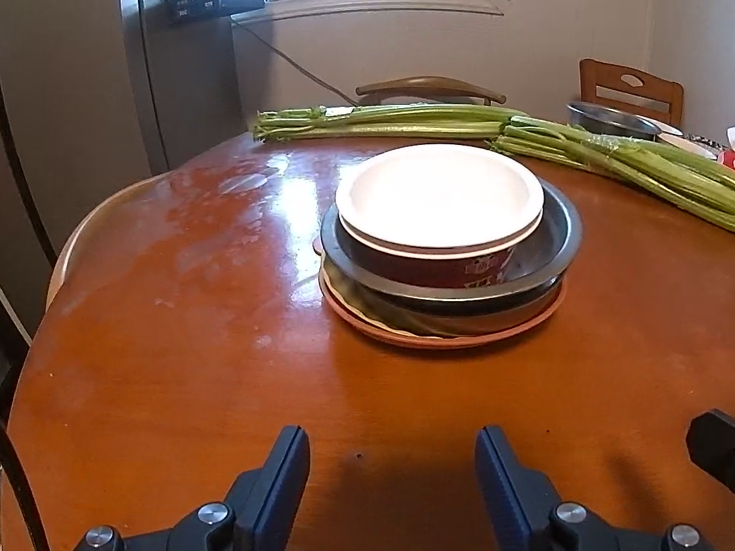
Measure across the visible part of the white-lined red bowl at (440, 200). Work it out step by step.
Actual span ≈ 9.6 cm
Opposite edges: (339, 215), (541, 215)
Span in pixels = 541 - 339 = 202 px
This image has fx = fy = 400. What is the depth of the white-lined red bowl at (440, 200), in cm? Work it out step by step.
Depth = focal length * actual span / span in pixels = 400 * 9.6 / 202 = 19.0 cm
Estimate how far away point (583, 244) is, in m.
0.33
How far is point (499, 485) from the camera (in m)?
0.09
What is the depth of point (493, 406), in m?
0.20
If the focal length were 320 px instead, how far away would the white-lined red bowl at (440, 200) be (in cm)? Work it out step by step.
Depth = focal length * actual span / span in pixels = 320 * 9.6 / 202 = 15.2 cm
